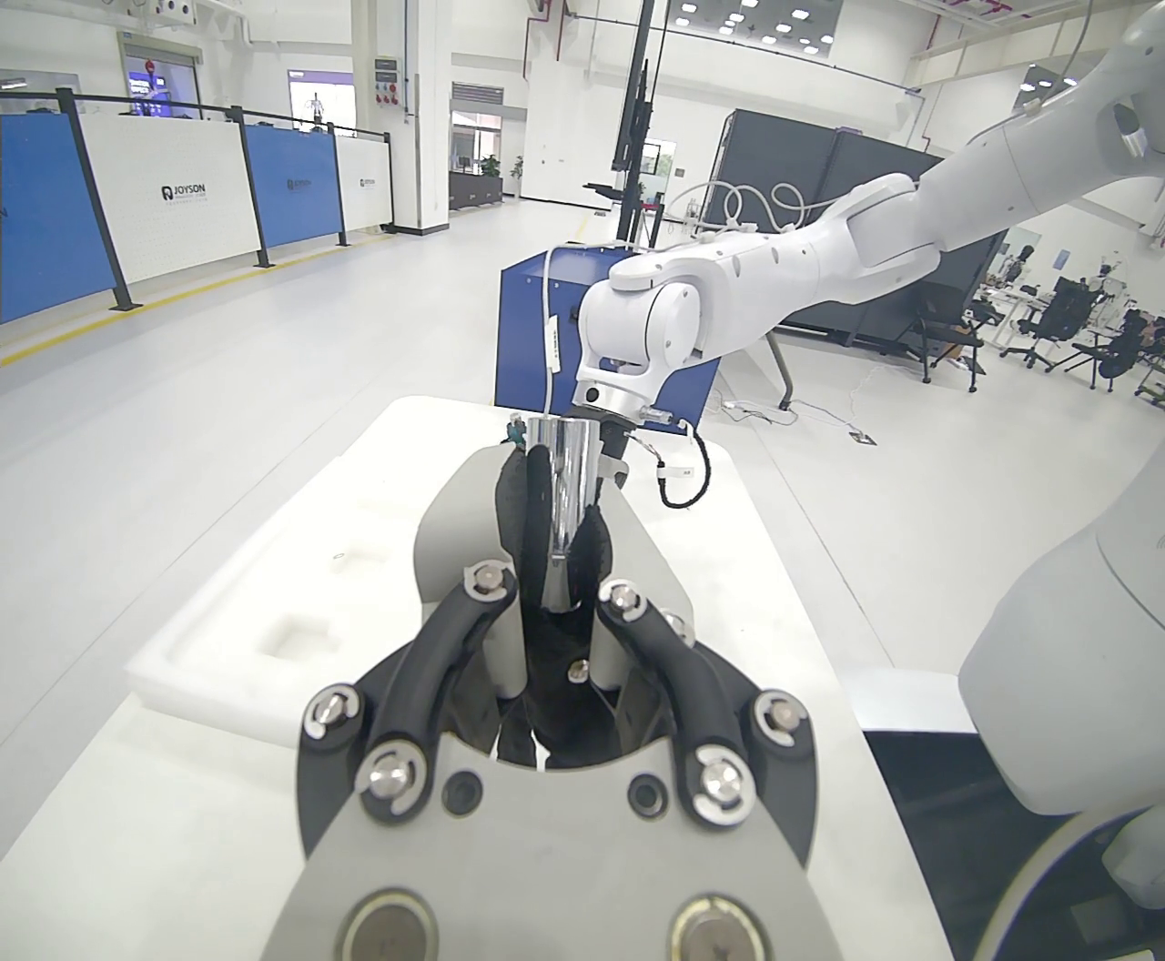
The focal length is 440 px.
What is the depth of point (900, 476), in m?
2.158
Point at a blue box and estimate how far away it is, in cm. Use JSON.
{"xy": [520, 381], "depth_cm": 84.5}
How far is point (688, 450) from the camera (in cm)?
75.4
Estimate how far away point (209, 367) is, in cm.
207.6
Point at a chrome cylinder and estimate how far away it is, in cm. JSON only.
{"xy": [572, 441], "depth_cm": 11.6}
